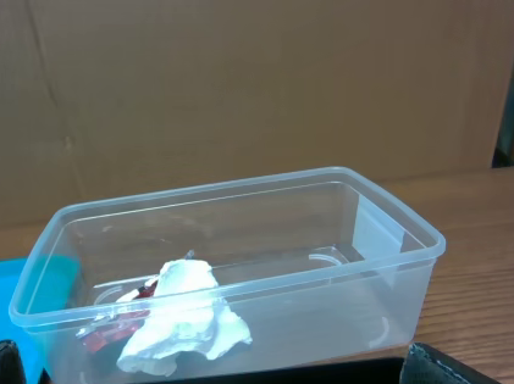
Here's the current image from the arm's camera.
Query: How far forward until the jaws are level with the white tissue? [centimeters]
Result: 15.5 centimeters
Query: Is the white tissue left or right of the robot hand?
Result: left
